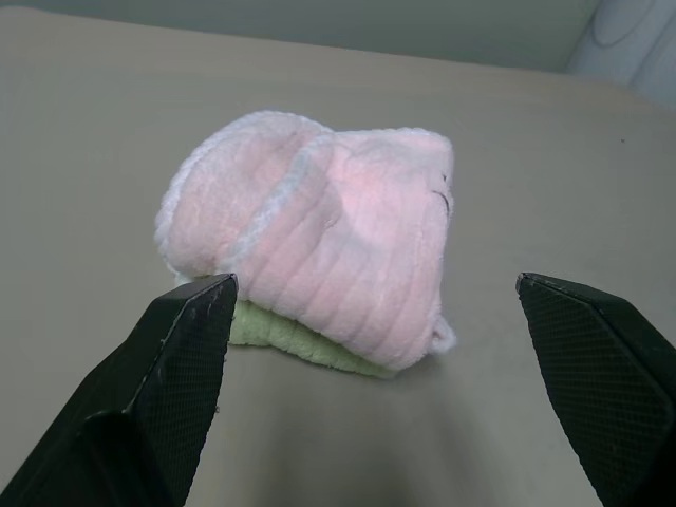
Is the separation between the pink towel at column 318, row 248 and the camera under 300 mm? yes
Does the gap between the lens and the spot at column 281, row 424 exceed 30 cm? no
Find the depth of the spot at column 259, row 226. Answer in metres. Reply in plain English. Looking through the camera, the spot at column 259, row 226 is about 0.179 m away.
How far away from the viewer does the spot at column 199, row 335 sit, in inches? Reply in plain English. The estimated depth of the spot at column 199, row 335 from the camera is 3.1 in.
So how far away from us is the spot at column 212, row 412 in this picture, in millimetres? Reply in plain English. The distance between the lens and the spot at column 212, row 412 is 87 mm.
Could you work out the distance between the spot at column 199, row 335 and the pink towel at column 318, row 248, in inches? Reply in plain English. Measured point to point, the spot at column 199, row 335 and the pink towel at column 318, row 248 are 4.2 in apart.
